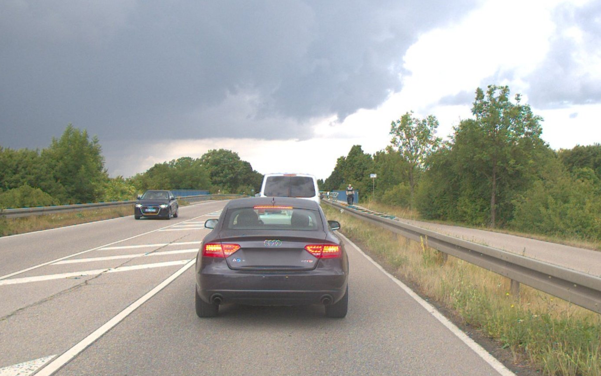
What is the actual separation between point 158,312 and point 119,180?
1991 inches

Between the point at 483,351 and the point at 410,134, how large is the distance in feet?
127

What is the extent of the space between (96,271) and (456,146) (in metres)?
21.9

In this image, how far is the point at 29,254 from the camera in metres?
16.4

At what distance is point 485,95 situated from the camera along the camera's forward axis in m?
31.1

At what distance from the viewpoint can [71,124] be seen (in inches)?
1764

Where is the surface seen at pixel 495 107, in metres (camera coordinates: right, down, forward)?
(8.29, -3.26, 29.87)

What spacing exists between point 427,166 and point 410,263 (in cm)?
2304

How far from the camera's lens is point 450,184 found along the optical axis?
35.2 metres

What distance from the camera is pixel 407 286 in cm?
1125

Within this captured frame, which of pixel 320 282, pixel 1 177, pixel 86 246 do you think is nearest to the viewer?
pixel 320 282

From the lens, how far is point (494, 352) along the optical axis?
6.82 meters

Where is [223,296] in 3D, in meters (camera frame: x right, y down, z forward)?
(-0.83, 1.10, 7.60)

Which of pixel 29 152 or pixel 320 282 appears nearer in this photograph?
pixel 320 282

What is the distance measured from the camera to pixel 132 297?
32.5 feet

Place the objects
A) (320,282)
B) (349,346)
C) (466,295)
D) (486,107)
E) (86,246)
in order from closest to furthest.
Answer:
(349,346), (320,282), (466,295), (86,246), (486,107)

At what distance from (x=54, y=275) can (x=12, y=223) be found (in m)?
13.9

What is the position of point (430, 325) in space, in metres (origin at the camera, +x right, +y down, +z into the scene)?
(1.47, 1.49, 7.98)

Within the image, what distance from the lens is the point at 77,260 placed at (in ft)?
49.4

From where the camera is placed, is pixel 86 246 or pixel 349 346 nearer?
pixel 349 346

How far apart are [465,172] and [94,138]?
24190 millimetres

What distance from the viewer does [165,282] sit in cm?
1160
